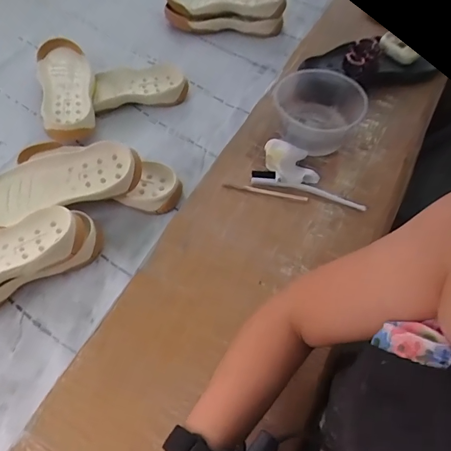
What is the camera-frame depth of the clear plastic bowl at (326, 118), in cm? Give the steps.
Opposite edges: (274, 103), (368, 103)
Real size parallel to the image plane: about 14.5 cm
Apparent size = 368 - 274 = 94 px
Focal length: about 410 px
Distance = focal length * real size / apparent size = 410 * 14.5 / 94 = 63.2 cm
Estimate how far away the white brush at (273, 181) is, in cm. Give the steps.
Opposite edges: (251, 177), (364, 205)
Real size parallel to the image plane: about 17.1 cm
Apparent size = sqrt((364 - 251)^2 + (205 - 177)^2) = 116 px
Distance = focal length * real size / apparent size = 410 * 17.1 / 116 = 60.4 cm
